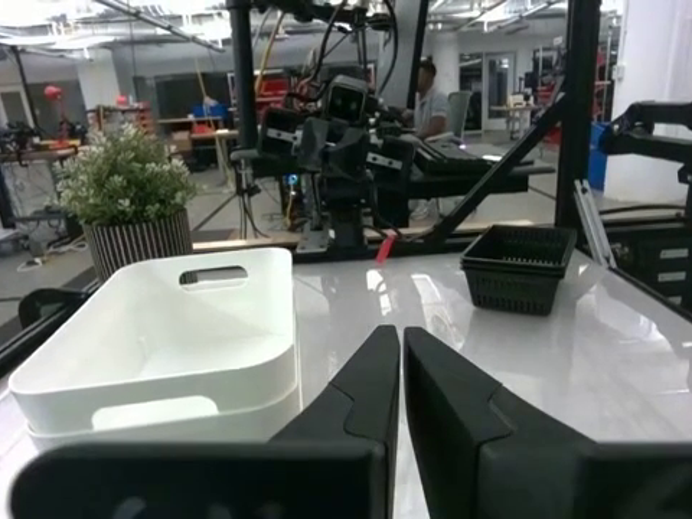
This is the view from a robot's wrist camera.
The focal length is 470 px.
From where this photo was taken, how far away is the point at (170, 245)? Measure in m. 0.638 meters.
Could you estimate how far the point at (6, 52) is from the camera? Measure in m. Its depth is about 3.663 meters.
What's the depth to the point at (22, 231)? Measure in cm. 327.5 centimeters.
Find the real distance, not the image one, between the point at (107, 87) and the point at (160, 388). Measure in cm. Looks like 413.7 centimeters.
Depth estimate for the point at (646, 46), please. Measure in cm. The camera is 279.0 centimeters from the point at (646, 46).
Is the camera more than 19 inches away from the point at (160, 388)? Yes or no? No.
